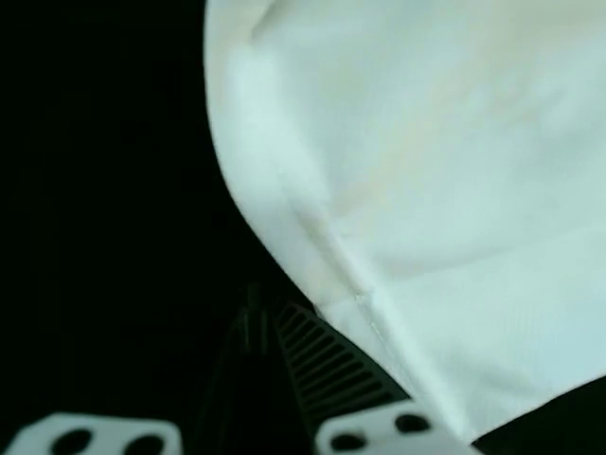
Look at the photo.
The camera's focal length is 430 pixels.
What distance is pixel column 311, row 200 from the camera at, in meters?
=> ~0.128 m.
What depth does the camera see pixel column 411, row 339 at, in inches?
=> ~5.8 in.
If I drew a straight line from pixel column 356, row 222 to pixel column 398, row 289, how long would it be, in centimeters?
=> ~2.9 cm.
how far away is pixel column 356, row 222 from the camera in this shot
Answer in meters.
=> ~0.132 m.
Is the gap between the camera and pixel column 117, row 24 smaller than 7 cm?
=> No.
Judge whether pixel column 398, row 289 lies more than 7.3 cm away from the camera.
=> Yes.
